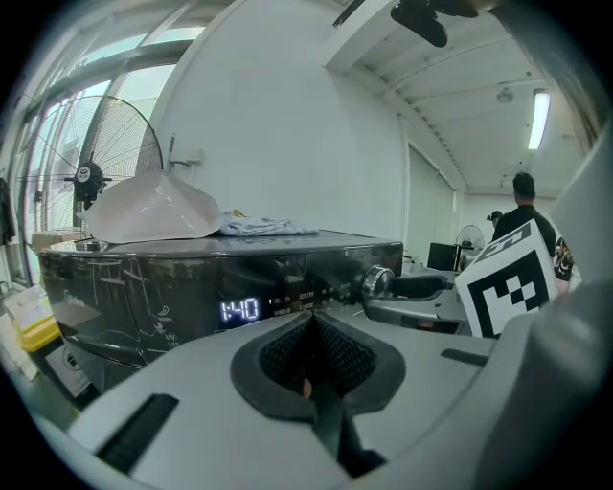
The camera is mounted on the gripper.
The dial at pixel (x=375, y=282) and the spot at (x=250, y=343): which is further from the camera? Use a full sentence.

In this photo, of the dial at pixel (x=375, y=282) and the spot at (x=250, y=343), the more distant one is the dial at pixel (x=375, y=282).

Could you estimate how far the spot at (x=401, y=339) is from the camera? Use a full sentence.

In this image, the depth of the spot at (x=401, y=339) is roughly 60 mm.

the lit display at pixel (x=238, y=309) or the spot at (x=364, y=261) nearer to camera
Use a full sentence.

From the camera's viewpoint, the closer of the lit display at pixel (x=238, y=309) and the spot at (x=364, y=261) is the lit display at pixel (x=238, y=309).

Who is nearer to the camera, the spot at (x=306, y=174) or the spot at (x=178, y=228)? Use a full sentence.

Out of the spot at (x=306, y=174) and the spot at (x=178, y=228), closest to the camera is the spot at (x=178, y=228).

